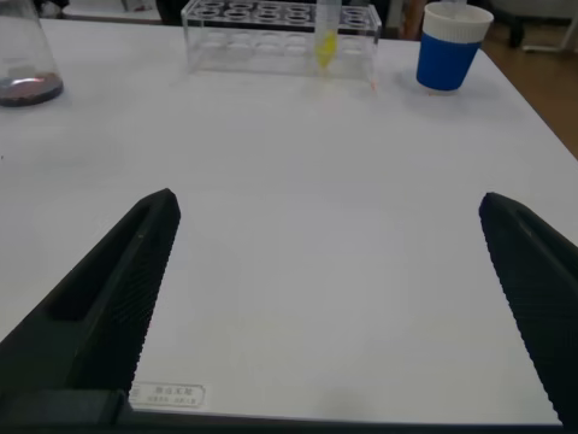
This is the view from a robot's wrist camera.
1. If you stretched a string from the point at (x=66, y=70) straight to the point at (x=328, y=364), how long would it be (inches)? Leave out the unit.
19.5
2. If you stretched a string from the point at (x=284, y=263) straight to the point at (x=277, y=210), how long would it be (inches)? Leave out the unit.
2.3
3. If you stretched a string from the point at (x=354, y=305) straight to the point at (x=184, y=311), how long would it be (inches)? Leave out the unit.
4.3
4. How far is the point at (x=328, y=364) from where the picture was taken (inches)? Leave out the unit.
8.9
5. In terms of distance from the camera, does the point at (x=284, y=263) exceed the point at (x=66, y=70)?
No.
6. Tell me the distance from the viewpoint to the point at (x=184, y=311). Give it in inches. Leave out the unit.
9.9
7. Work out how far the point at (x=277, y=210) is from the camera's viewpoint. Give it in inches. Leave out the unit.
12.8
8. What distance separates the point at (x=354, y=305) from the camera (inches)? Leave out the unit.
10.1
